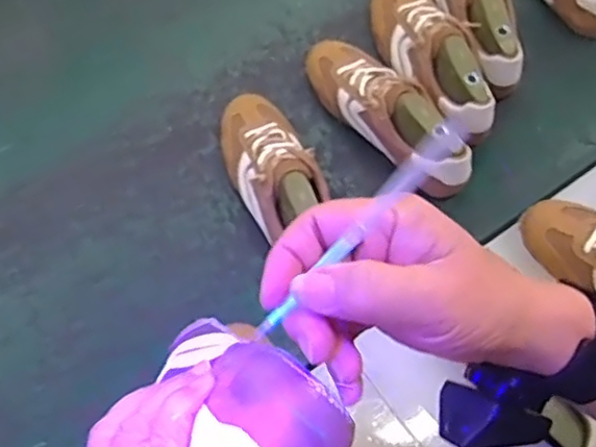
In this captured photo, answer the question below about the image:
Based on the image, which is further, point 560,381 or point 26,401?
point 26,401

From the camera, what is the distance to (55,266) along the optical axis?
0.758m

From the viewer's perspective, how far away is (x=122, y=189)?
79.7 cm

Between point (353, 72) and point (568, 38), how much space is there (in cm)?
31.1

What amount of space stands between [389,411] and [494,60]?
0.438 meters

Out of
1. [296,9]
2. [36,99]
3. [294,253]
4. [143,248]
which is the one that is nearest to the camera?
[294,253]

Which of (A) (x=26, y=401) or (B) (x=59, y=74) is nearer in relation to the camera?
(A) (x=26, y=401)

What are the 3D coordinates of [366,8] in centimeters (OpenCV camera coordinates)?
(9.5, -29.5, 92.9)

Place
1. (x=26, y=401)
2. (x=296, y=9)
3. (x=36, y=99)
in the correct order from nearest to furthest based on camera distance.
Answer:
(x=26, y=401) → (x=36, y=99) → (x=296, y=9)

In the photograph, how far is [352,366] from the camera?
280 millimetres

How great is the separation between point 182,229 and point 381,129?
258 mm

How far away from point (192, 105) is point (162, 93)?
4.3cm

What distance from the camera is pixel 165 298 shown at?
0.742 m

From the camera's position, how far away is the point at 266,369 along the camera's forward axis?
0.286 m

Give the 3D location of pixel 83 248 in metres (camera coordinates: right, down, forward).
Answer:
(-0.243, 0.030, 0.764)

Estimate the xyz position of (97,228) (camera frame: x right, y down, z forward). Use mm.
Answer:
(-230, 7, 774)

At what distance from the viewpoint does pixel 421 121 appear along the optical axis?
0.734 meters

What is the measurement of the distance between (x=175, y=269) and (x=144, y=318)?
65 mm

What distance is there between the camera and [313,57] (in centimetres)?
85.2

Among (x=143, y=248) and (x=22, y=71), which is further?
(x=22, y=71)

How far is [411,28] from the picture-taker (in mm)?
827

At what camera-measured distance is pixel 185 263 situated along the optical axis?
761 mm

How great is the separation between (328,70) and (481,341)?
60.3cm
